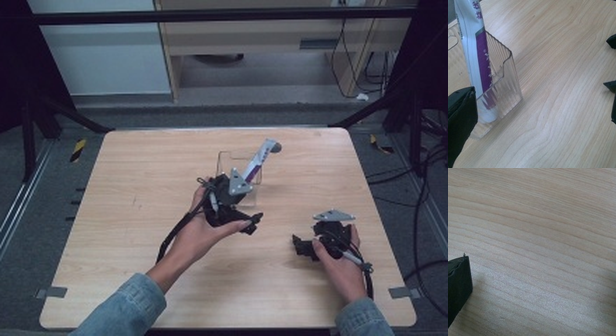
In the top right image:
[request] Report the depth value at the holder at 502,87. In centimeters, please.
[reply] The holder at 502,87 sits about 18.4 cm away.
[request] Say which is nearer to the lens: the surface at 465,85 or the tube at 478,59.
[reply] Closer: the tube at 478,59
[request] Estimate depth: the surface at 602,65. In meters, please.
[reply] Looks like 0.270 m.
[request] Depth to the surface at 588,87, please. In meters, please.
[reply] It's about 0.251 m away.
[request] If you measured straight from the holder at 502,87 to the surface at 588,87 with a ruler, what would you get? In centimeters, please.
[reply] I'd say 14.5 cm.
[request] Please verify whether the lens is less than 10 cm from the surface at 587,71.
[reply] No
